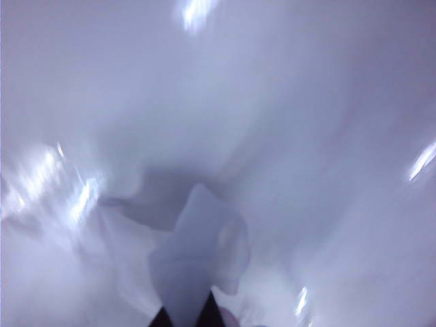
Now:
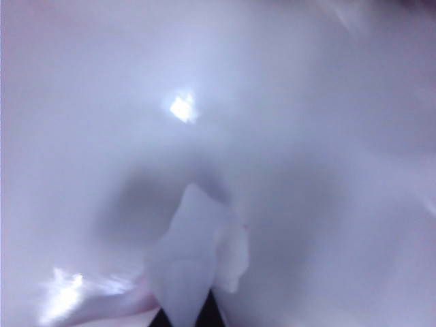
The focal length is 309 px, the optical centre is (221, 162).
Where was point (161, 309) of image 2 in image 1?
on the gripper
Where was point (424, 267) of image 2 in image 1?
out of view
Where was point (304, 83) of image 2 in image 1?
out of view
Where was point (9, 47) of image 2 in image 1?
out of view
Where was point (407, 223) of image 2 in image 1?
out of view
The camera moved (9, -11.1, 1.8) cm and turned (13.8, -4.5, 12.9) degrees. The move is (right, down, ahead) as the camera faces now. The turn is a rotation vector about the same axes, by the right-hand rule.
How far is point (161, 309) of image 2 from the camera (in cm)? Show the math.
Same point in image 1: it moves with the camera, so can't triangulate
Depth ~ 8.0 cm
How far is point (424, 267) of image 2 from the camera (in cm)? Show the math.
Same point in image 1: out of view, so can't triangulate
Depth ~ 10.9 cm
